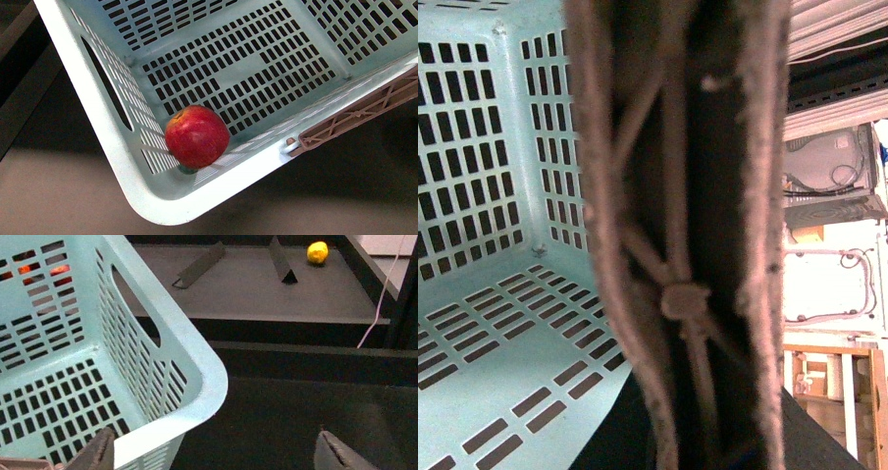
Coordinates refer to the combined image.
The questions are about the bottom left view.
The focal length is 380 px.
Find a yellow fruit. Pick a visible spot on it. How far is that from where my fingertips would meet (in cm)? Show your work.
Where the fingertips would meet: at (212, 443), depth ≈ 10.0 cm
Yellow fruit: at (315, 252), depth ≈ 111.0 cm
Forward = object depth - fingertip depth = 111.0 - 10.0 = 101.0 cm
Right of the fingertips ≈ 38.4 cm
Down from the fingertips ≈ -33.4 cm
Distance = √(forward² + right² + down²) = √(101.0² + 38.4² + (-33.4)²) = 113.1 cm
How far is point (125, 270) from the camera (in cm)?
33.8
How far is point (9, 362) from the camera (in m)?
0.470
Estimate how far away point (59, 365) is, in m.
0.503
